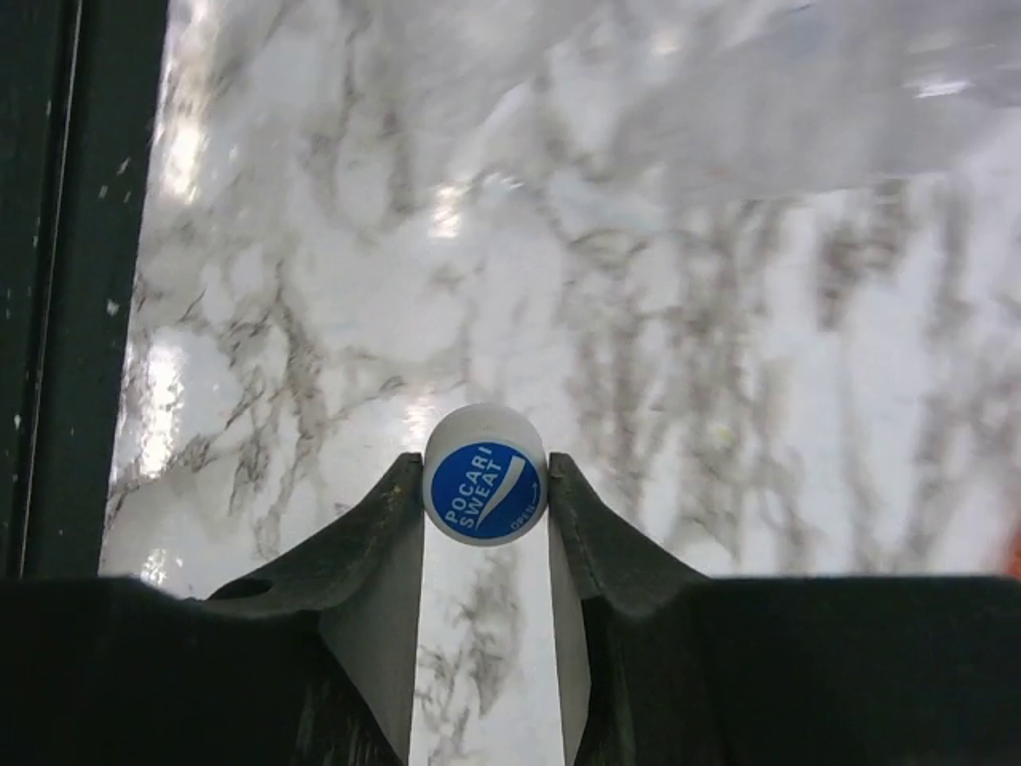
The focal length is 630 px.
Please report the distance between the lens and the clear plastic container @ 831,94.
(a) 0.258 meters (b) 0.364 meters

b

